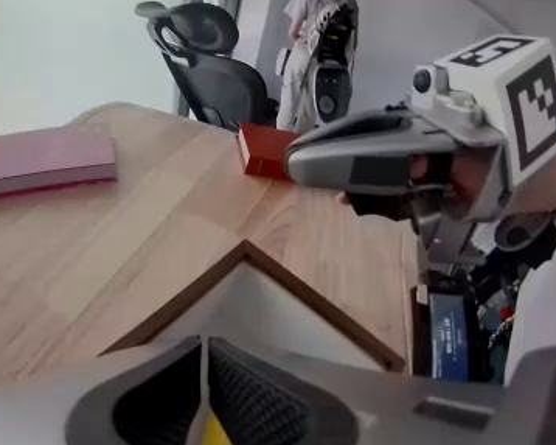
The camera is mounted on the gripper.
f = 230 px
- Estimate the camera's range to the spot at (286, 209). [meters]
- 0.373 m
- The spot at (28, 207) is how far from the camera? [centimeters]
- 18.3 cm
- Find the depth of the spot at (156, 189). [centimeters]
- 29.7 cm
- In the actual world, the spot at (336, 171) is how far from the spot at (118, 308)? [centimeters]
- 20.6 cm
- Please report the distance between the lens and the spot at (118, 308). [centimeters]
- 16.7 cm
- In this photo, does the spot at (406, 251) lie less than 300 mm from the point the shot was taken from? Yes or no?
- no
